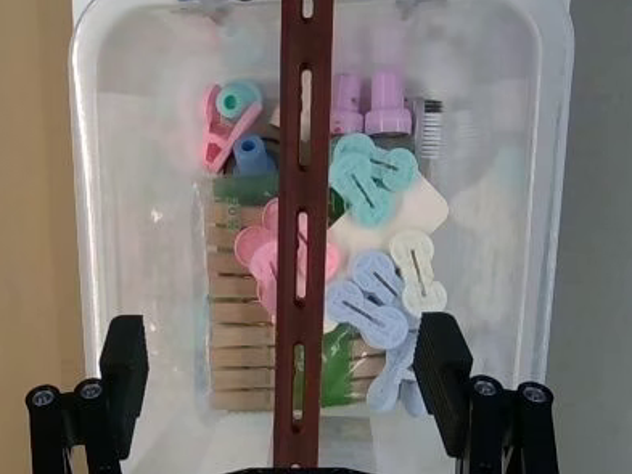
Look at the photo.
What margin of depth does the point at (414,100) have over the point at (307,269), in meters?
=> 0.156
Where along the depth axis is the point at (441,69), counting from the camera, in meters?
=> 0.392
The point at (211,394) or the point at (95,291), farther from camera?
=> point at (211,394)
